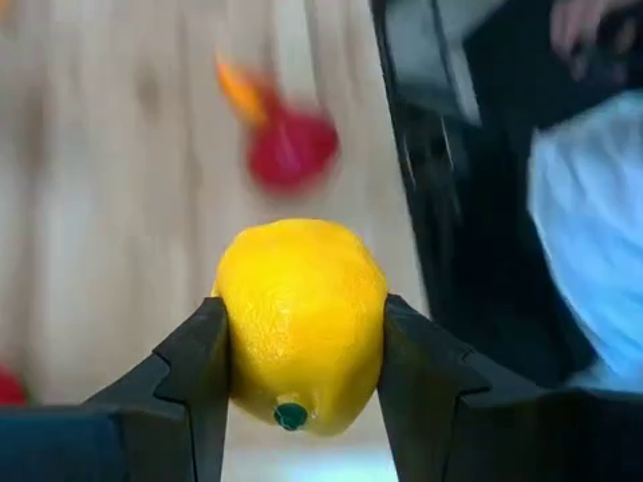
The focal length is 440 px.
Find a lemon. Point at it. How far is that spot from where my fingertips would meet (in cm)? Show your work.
Where the fingertips would meet: at (300, 320), depth: about 11.0 cm
Lemon: at (300, 287), depth: about 9.3 cm
Forward = object depth - fingertip depth = 9.3 - 11.0 = -1.7 cm
Right of the fingertips: about -0.1 cm
Down from the fingertips: about -1.0 cm
Distance = sqrt(forward^2 + right^2 + down^2) = sqrt((-1.7)^2 + (-0.1)^2 + (-1.0)^2) = 2.0 cm
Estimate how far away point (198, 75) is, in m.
0.333
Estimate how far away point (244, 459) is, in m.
0.274
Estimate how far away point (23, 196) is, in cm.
25.0
